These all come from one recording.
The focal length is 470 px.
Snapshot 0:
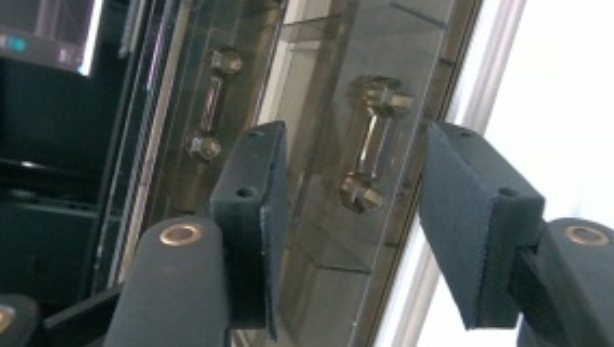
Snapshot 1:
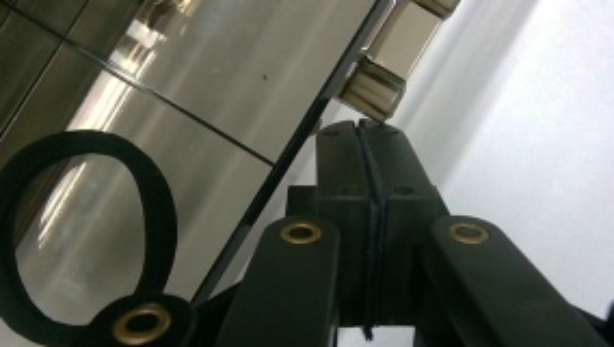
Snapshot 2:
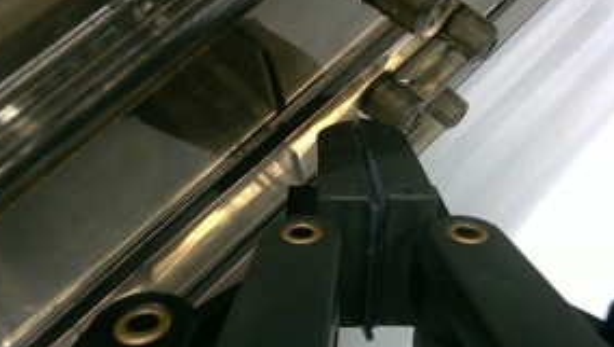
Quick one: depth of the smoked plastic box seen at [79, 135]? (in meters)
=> 0.049 m
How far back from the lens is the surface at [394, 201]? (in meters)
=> 0.080 m
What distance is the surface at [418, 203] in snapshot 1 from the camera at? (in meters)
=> 0.082 m
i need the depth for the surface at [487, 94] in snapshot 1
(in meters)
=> 0.138 m
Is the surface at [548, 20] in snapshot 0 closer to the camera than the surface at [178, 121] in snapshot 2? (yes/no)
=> no
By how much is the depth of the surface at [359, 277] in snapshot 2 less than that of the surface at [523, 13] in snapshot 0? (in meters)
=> 0.068 m
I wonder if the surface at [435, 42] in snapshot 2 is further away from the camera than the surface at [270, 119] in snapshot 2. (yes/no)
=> yes
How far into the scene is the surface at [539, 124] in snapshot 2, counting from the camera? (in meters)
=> 0.153 m
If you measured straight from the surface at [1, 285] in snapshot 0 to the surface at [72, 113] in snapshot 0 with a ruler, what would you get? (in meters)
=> 0.576 m
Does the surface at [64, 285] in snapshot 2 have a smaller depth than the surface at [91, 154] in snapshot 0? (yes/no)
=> yes
